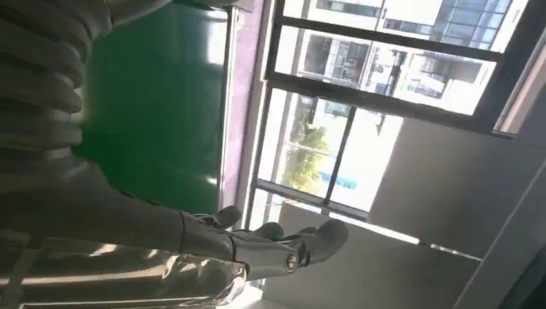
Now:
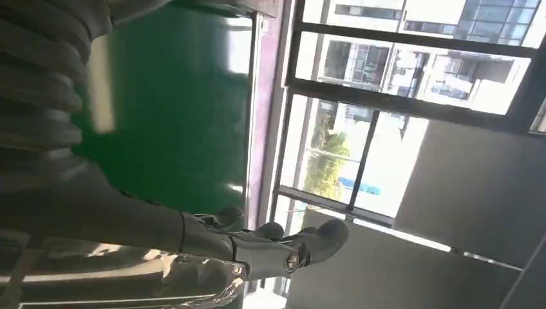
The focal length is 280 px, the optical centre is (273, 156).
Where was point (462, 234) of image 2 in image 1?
[430, 227]
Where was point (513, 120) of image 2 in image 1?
[479, 121]
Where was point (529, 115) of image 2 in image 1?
[493, 116]
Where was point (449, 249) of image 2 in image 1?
[417, 241]
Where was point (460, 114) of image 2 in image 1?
[432, 114]
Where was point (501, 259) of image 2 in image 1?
[464, 250]
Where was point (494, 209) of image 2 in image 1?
[460, 204]
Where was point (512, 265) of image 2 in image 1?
[473, 256]
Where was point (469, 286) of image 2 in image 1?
[435, 275]
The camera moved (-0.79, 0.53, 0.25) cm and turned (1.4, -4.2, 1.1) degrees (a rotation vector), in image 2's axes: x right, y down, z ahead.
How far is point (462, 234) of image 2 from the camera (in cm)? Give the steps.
In image 1: (430, 227)
Lens distortion: small
Corrected for the turn = (430, 227) rotated by (-1.4, 4.2, -1.1) degrees = (461, 234)
Disparity in x = 461 - 462 = -1 px, too small to triangulate
Depth by eye ≈ 223.3 cm
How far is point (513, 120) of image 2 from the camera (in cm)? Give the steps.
In image 1: (479, 121)
Lens distortion: small
Corrected for the turn = (479, 121) rotated by (-1.4, 4.2, -1.1) degrees = (511, 122)
Disparity in x = 511 - 513 = -2 px, too small to triangulate
Depth by eye ≈ 199.0 cm
